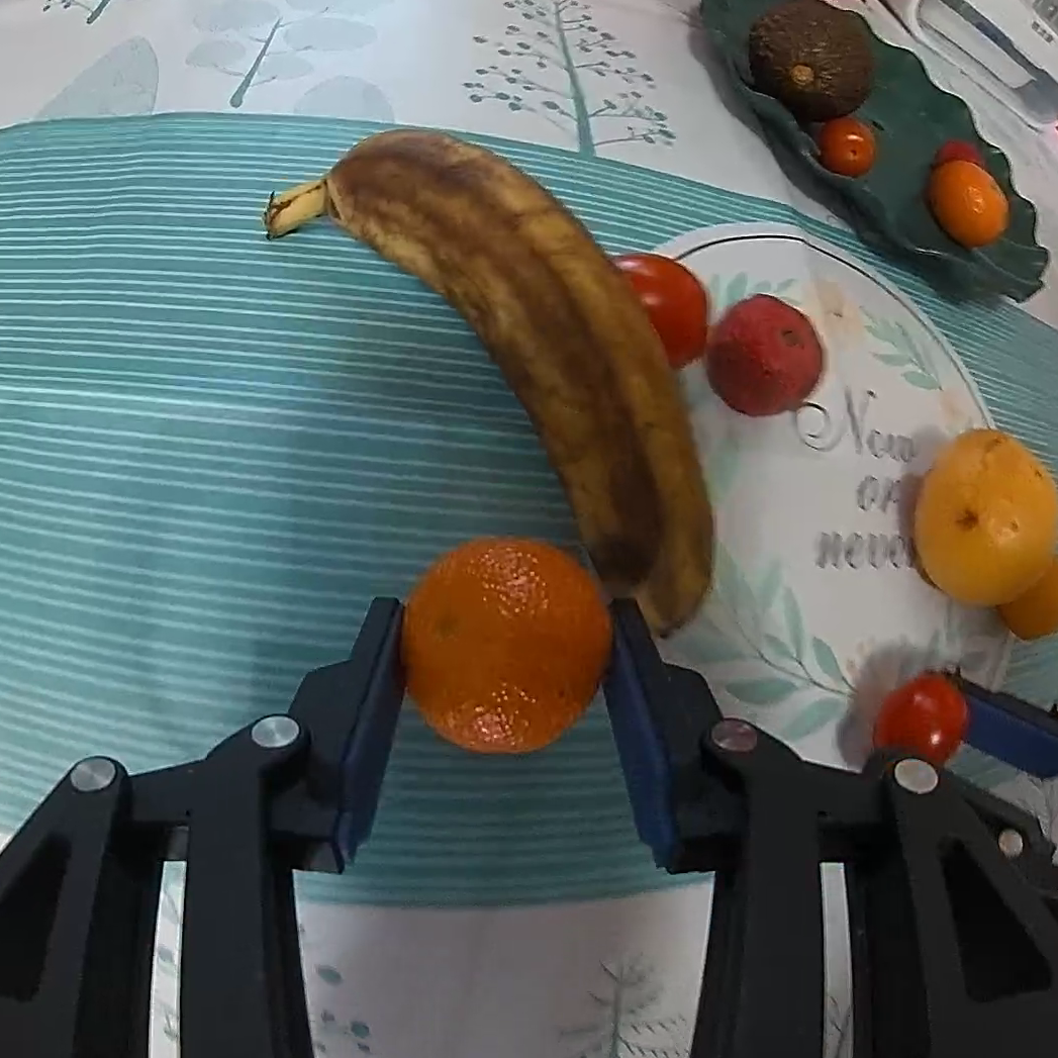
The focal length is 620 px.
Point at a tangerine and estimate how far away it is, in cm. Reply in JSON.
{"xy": [506, 642], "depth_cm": 9.8}
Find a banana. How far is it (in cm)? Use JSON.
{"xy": [527, 341], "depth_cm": 12.7}
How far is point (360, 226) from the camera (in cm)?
14.4
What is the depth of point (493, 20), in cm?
22.4
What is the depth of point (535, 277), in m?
0.123
